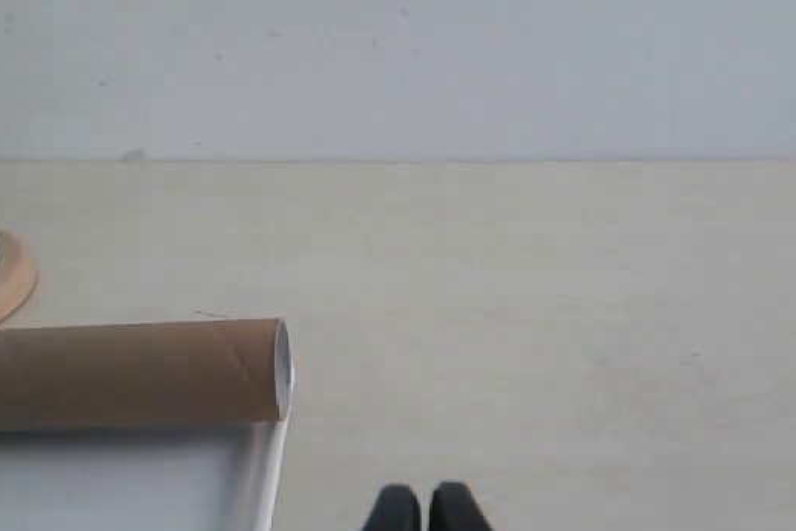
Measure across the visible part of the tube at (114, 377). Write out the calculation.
Physical span ≈ 4.7 cm
Edge pixels: (113, 326), (116, 427)
Span in the image = √((116 - 113)² + (427 - 326)²) = 101 px
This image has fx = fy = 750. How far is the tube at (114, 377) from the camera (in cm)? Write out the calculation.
Distance from the camera = focal length × physical span / span in the image = 750 × 4.7 / 101 = 34.9 cm
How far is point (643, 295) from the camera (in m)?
0.496
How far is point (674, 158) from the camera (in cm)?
66.9
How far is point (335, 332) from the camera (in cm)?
45.9
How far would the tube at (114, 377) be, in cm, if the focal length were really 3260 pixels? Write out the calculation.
Distance from the camera = focal length × physical span / span in the image = 3260 × 4.7 / 101 = 151.7 cm
